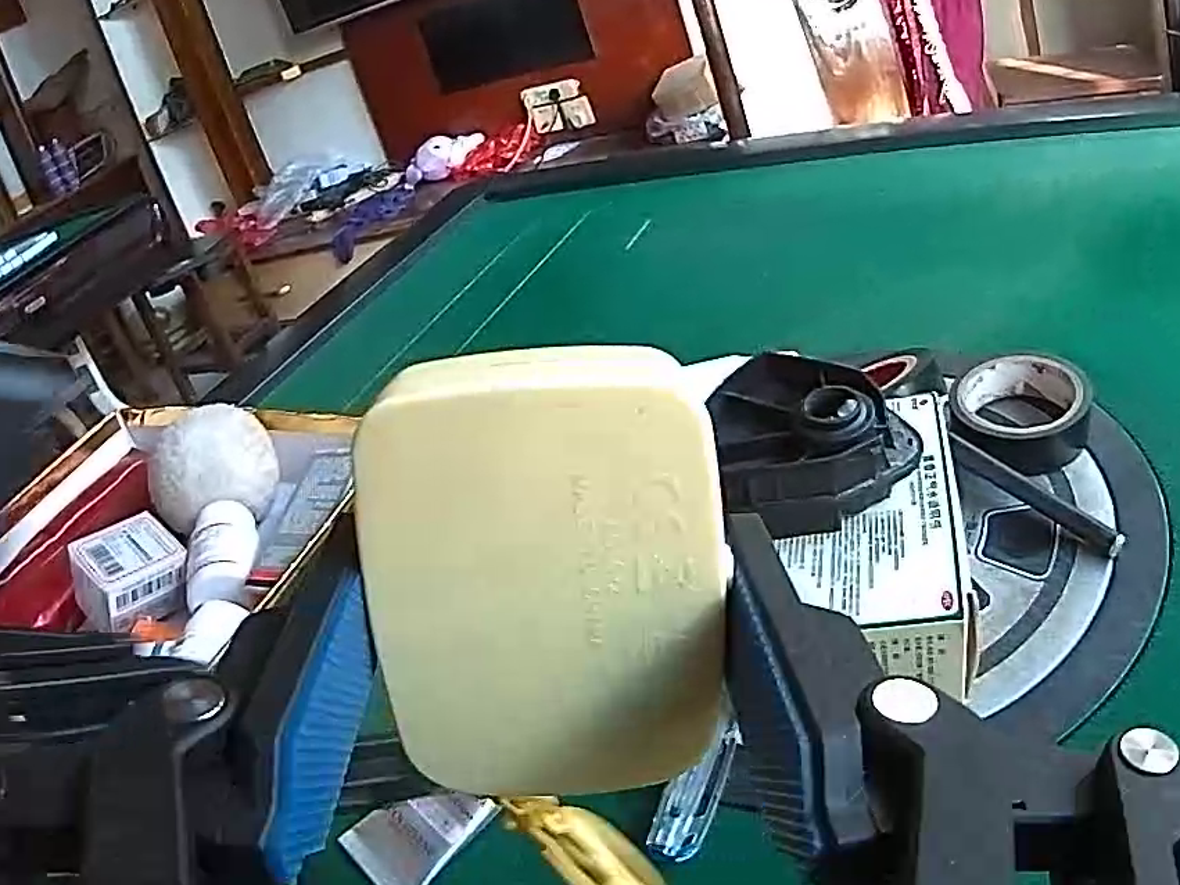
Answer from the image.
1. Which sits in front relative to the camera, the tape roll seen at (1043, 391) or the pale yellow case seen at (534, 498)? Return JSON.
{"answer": "pale yellow case"}
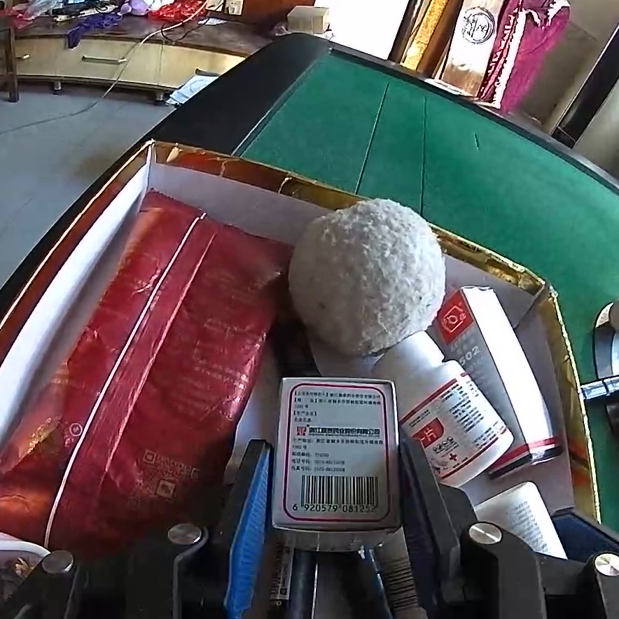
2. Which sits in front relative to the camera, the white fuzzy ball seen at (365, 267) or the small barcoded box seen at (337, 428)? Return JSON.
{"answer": "small barcoded box"}
